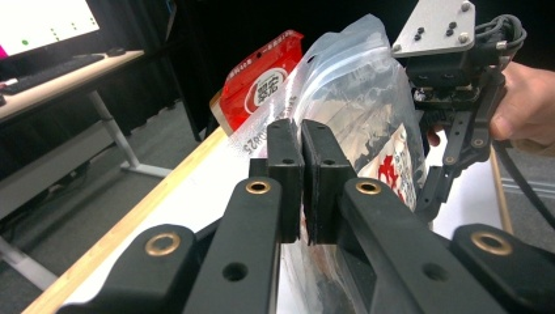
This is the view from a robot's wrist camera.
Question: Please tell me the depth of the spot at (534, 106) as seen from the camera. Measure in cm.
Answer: 21.8 centimetres.

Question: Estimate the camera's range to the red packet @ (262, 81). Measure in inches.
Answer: 16.3 inches.

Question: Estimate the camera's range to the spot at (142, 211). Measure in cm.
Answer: 52.4 centimetres.

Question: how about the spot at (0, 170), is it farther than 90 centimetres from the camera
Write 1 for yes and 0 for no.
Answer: 1

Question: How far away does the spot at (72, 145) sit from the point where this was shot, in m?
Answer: 1.575 metres.

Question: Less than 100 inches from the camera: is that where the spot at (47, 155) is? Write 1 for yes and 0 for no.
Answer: 1

